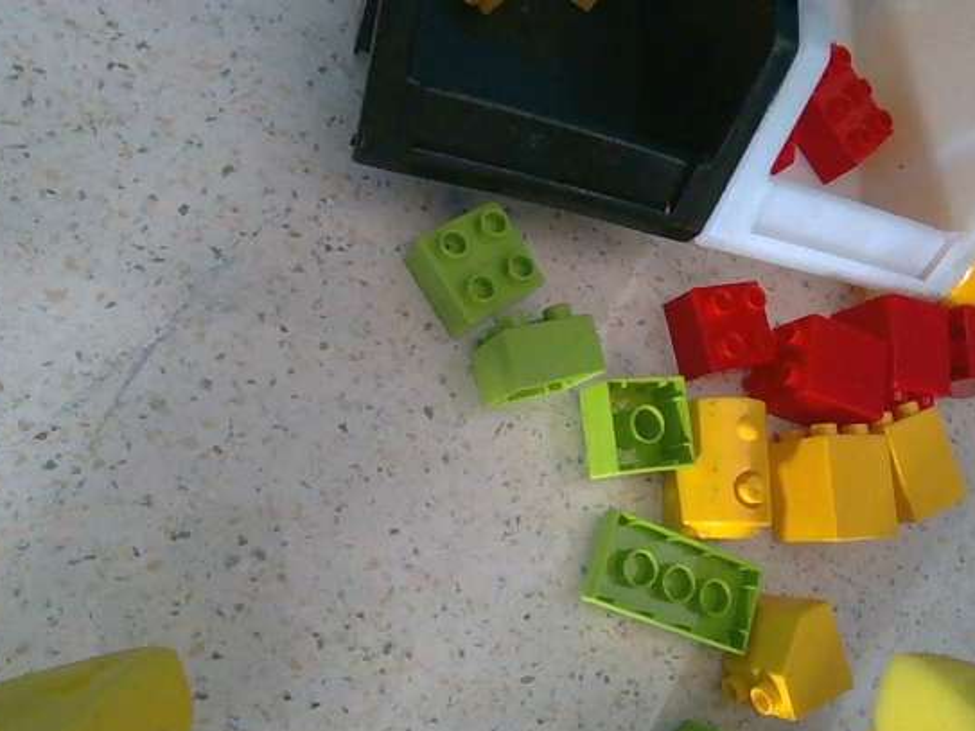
Reading the image line by line, starting at the top like a page of text, which of the yellow-orange lego located at (x=719, y=498) or the long green lego located at (x=546, y=354) comes later? The yellow-orange lego.
An instruction says 'move ___ from the yellow-orange lego located at (x=719, y=498) to reach the long green lego located at (x=546, y=354)' in the camera's view. Which word would make it wrong, right or left? Right.
With a gradient filter shading the upper part of the frame, which of the long green lego located at (x=546, y=354) or the yellow-orange lego located at (x=719, y=498) receives heavier shading? The long green lego.
Which answer, right or left, is the true side of the gripper where the yellow-orange lego located at (x=719, y=498) sits in the camera view? Right.
